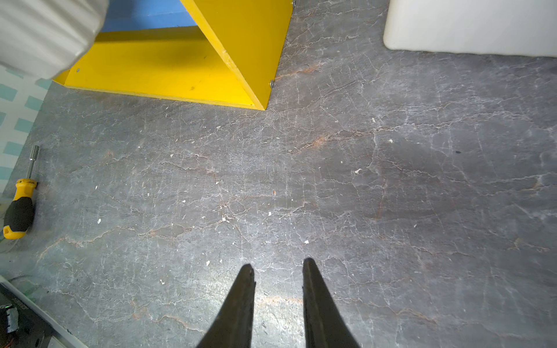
**Question:** what depth is the point at x=53, y=233 at
Answer in centimeters. Format: JSON
**Answer:** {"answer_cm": 35.5}

**Question:** The point at x=108, y=60 is how far from the camera? Answer in centimeters. Format: JSON
**Answer:** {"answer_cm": 41.0}

**Question:** Tell me the depth offset from the point at x=128, y=269 to the point at x=52, y=180. Answer in centimeters. Format: JSON
**Answer:** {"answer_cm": 10.4}

**Question:** which of the point at x=135, y=102 and the point at x=272, y=99 does the camera see from farther away
Format: JSON
**Answer:** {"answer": "point at x=135, y=102"}

**Question:** depth from camera for the point at x=413, y=264
Answer in centimeters. Format: JSON
**Answer:** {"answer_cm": 18.8}

**Question:** I want to know how far the point at x=52, y=180 is from the point at x=53, y=233. Answer in centimeters. Format: JSON
**Answer:** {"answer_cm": 10.4}

